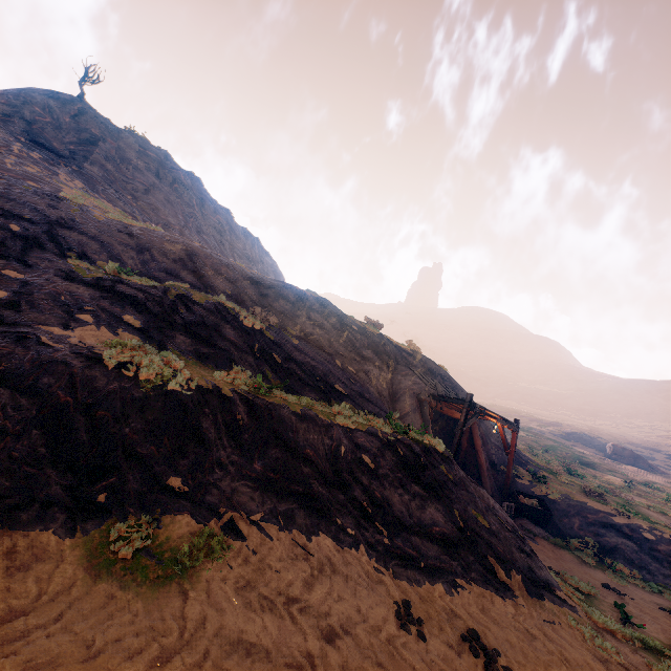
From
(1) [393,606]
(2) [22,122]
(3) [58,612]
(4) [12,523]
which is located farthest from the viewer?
(2) [22,122]

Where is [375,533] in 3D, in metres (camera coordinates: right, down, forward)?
(0.77, 3.76, 6.39)

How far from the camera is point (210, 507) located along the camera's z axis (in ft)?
16.9

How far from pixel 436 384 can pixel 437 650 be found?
46.3 ft

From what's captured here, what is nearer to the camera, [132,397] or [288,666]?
[288,666]

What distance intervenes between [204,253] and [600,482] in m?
35.1

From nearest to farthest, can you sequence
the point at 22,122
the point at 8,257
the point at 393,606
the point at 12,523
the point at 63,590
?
the point at 63,590
the point at 12,523
the point at 393,606
the point at 8,257
the point at 22,122

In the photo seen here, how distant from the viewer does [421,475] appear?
27.3 feet

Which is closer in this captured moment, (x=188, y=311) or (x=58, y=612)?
(x=58, y=612)

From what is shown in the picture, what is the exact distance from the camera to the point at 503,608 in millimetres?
6051

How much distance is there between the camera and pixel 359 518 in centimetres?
649

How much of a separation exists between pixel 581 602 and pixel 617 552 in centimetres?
926

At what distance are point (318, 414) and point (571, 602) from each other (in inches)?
272

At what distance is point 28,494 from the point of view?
13.6 feet

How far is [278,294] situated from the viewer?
15.9 meters

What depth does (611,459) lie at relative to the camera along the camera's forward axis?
5022 centimetres

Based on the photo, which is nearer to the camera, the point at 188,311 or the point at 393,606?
the point at 393,606

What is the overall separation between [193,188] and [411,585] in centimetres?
3923

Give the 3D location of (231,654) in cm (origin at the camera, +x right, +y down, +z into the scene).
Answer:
(-103, 315, 331)

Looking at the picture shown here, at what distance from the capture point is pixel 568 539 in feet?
49.7

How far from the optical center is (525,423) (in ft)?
218

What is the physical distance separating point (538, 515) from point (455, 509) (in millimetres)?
11053

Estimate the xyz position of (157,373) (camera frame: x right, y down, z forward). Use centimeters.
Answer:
(-331, 71, 625)
